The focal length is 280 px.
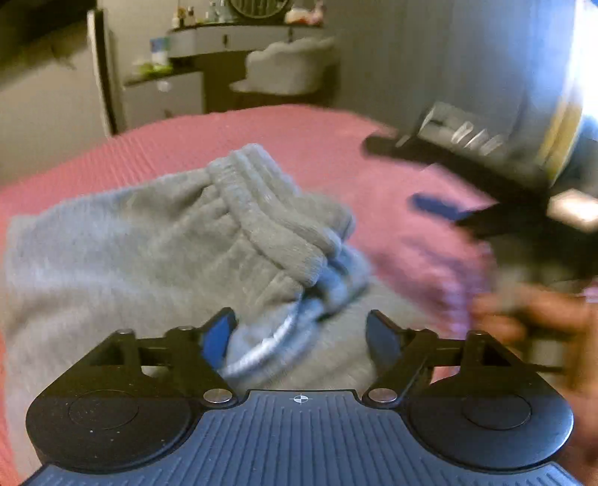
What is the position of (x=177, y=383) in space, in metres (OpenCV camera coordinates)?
(-0.033, 0.037, 0.063)

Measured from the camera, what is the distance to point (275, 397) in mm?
62

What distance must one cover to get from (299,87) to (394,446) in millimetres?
1610

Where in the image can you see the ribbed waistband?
[269,209]

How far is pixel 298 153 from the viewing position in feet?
1.465

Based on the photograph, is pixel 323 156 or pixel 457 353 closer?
pixel 457 353

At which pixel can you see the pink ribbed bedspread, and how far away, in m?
(307, 138), 0.499 m

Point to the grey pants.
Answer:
[150, 254]

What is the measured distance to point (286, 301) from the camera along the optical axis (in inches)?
5.38

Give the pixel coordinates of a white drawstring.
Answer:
(262, 348)

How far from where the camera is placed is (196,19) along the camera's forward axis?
122.8 centimetres

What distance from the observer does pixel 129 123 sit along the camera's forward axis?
1218mm

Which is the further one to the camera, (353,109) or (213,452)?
(353,109)

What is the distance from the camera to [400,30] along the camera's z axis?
3.352 ft

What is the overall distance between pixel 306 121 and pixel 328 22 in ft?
4.778

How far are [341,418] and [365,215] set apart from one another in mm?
291

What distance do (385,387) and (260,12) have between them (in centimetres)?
224.7

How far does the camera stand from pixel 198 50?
116.1 centimetres

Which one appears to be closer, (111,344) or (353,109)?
(111,344)

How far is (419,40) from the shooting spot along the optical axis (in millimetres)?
969

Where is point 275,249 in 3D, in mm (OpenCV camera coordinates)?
(-13, 3, 146)
